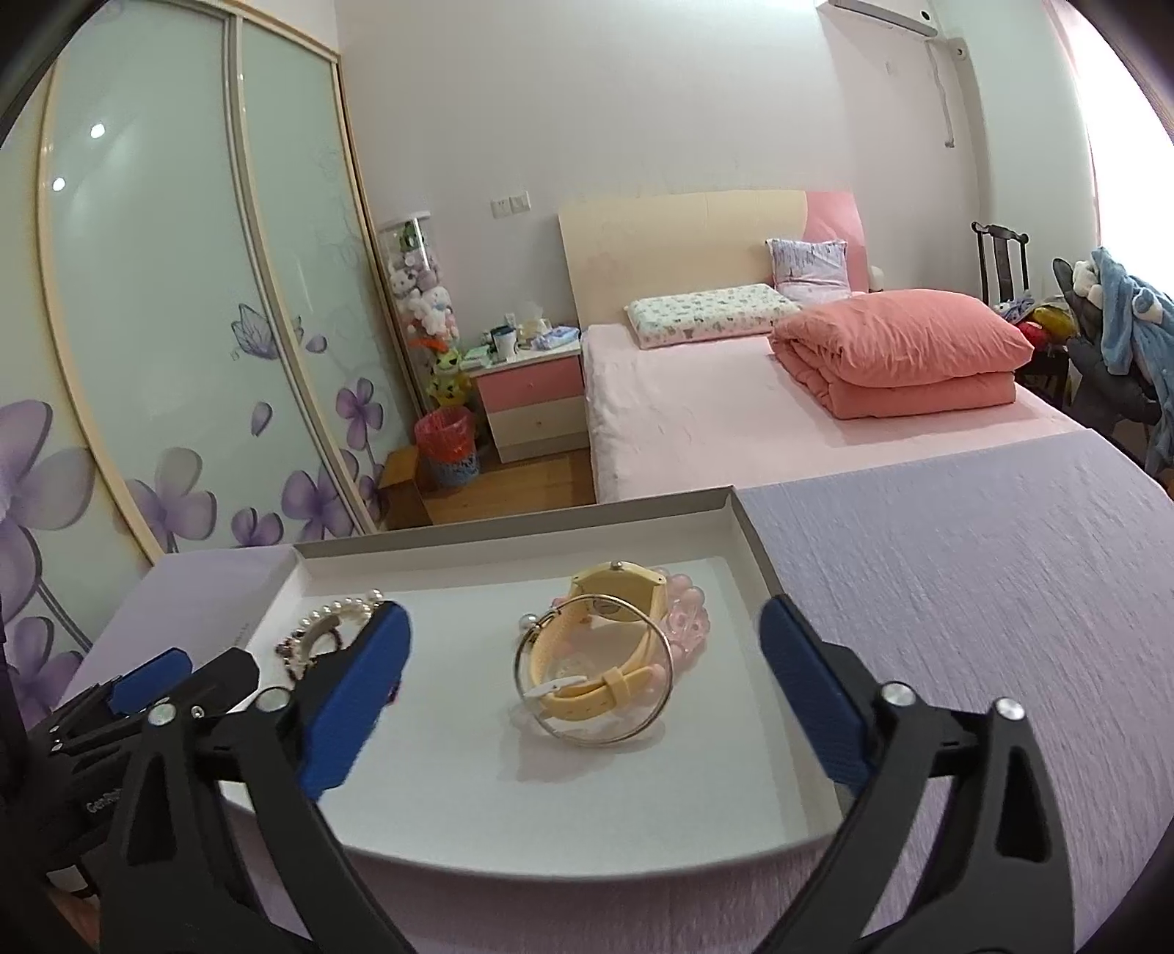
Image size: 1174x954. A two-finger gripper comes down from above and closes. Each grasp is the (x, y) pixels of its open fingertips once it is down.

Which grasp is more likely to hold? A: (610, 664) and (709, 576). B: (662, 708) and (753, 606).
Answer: A

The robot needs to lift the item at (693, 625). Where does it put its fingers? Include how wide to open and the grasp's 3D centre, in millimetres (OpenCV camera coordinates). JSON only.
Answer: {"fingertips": [[554, 602], [719, 611]], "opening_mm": 87, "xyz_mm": [24, 67, 224]}

